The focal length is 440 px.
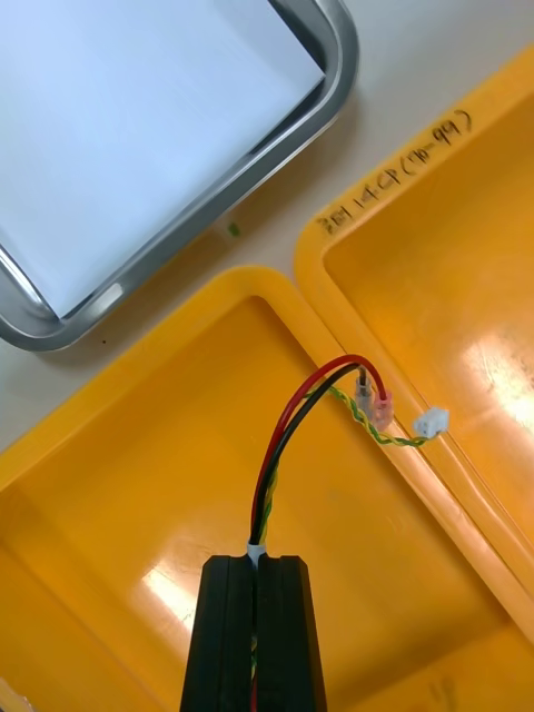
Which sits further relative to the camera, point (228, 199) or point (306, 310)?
point (228, 199)

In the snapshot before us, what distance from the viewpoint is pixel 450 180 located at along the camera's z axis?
0.252 meters

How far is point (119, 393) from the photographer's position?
0.739 ft

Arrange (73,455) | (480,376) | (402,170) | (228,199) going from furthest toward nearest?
(73,455), (480,376), (228,199), (402,170)

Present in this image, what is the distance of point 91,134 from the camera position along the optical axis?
0.255 meters

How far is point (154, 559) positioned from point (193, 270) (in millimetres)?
210

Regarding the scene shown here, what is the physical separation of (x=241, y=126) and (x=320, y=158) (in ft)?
0.161

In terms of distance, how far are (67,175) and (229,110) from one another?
10.4cm

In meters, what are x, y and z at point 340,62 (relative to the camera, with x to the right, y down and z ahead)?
(0.042, -0.146, 0.217)

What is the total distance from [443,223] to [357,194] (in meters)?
0.090

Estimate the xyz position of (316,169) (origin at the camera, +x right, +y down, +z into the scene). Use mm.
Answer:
(35, -110, 258)

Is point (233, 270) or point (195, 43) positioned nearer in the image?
point (233, 270)

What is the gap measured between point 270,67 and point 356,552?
0.313 m

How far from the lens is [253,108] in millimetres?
246

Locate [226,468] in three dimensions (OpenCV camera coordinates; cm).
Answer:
(-2.1, 7.7, 30.0)

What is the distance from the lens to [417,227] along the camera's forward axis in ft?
0.850

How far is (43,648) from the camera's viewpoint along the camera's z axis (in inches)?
12.46

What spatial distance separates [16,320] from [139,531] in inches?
6.61

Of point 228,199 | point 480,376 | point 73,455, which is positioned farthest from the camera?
point 73,455

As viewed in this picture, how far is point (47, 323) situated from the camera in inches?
10.70

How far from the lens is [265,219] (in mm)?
265

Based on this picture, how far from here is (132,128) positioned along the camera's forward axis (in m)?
0.253

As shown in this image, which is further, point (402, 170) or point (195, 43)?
point (195, 43)
